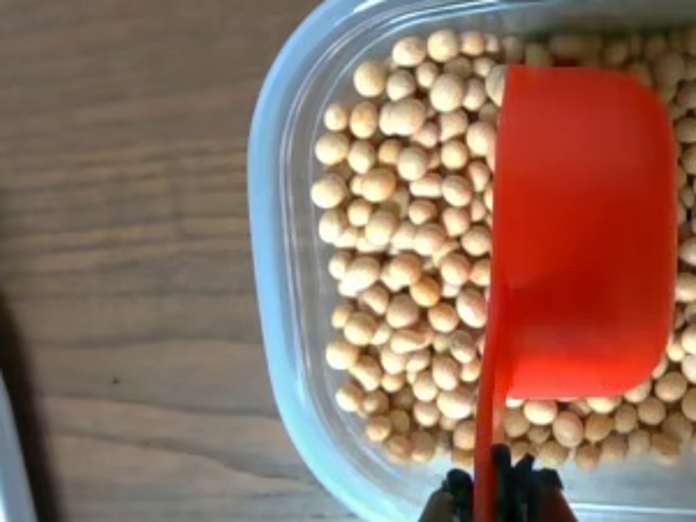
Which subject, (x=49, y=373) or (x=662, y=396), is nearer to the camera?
(x=662, y=396)

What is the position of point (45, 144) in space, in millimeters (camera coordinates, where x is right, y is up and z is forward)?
(-94, 37, 258)

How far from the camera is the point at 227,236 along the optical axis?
23.9 cm

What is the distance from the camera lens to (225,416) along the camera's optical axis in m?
0.25

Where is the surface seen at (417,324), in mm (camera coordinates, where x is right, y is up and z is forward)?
(15, -13, 157)

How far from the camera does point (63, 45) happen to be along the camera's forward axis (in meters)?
0.25

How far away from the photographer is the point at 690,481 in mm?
144

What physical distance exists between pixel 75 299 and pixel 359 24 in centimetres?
16.3

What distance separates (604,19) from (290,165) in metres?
0.07

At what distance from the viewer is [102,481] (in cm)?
27.4

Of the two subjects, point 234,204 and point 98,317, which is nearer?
point 234,204

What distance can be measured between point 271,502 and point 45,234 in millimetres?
115

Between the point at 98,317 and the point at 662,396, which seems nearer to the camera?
the point at 662,396

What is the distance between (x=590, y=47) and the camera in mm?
142

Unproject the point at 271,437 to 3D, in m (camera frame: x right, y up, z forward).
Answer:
(-0.023, -0.057, 0.246)

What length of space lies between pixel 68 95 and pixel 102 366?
0.09 metres

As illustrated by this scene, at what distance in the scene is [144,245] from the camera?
25.1cm

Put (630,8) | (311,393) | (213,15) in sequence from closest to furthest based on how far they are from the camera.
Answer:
(630,8) < (311,393) < (213,15)

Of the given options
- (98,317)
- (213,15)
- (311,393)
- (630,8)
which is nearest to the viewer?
(630,8)

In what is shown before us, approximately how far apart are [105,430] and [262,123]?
16.2cm

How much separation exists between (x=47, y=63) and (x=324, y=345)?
0.15m

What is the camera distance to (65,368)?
0.27 meters

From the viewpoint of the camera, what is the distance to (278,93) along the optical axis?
0.478 feet
